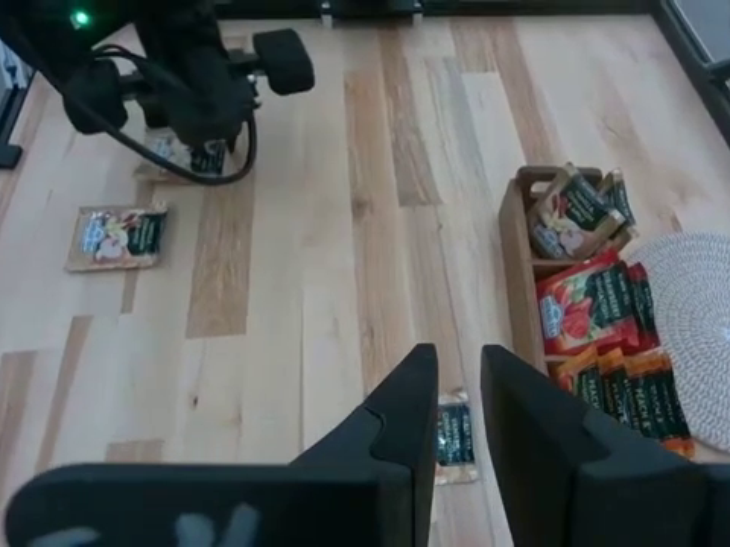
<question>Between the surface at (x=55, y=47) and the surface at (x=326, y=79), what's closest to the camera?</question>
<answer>the surface at (x=55, y=47)</answer>
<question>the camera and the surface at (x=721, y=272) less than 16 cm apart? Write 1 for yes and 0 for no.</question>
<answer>0</answer>
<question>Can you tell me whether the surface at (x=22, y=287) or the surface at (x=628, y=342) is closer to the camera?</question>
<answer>the surface at (x=628, y=342)</answer>
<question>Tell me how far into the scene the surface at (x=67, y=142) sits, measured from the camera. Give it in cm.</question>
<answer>49.6 cm</answer>
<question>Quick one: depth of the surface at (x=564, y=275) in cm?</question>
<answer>35.3 cm</answer>
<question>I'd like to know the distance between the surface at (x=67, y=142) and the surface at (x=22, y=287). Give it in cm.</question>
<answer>15.8 cm</answer>
